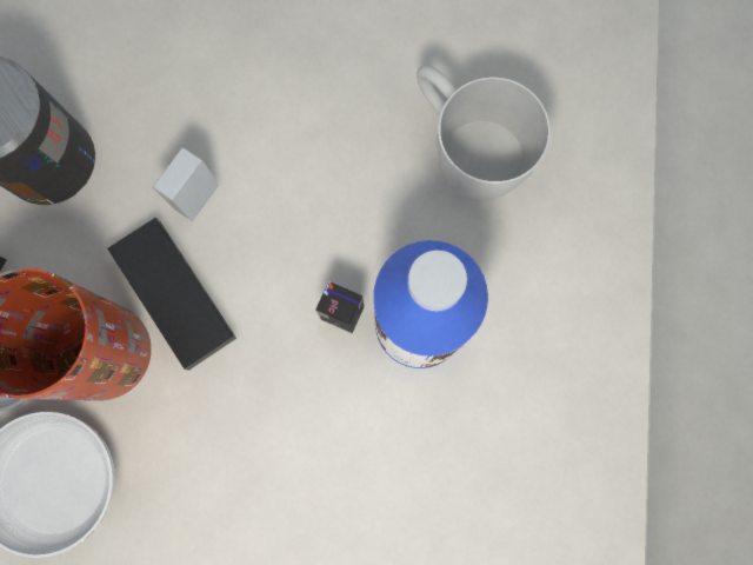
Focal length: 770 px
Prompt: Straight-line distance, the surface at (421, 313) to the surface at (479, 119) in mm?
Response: 240

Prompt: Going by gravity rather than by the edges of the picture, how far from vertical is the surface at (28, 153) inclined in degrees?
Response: 0

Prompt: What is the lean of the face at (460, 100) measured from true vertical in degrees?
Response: 3

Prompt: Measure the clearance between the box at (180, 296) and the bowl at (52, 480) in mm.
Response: 74

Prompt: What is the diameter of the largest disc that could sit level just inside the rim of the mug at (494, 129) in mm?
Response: 75

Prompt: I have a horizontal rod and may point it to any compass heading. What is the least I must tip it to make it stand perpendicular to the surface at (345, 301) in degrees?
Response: 90

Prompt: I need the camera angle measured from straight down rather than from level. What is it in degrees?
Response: 10

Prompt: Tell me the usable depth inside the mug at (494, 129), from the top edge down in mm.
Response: 62

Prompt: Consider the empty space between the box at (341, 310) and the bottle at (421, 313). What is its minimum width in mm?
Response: 10

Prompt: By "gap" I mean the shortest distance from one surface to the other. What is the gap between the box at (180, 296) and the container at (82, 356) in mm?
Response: 10

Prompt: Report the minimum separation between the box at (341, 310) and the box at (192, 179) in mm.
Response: 122

